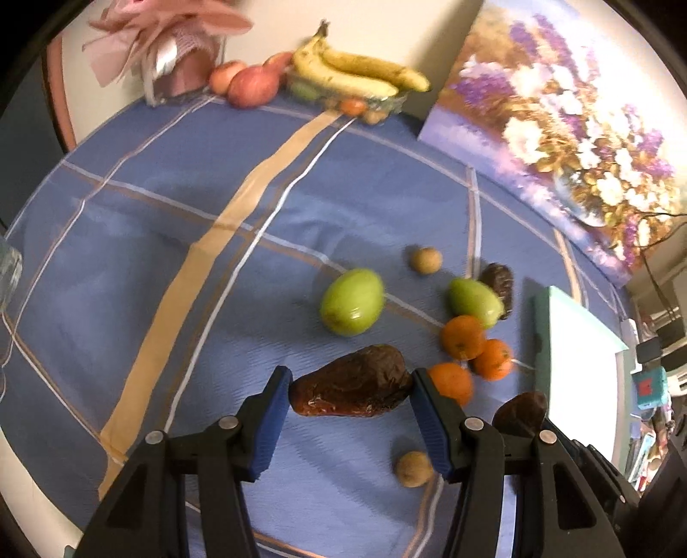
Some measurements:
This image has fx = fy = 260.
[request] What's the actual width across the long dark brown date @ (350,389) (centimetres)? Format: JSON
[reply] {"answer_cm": 2.8}
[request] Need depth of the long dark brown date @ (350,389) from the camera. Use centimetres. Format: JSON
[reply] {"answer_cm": 10.5}
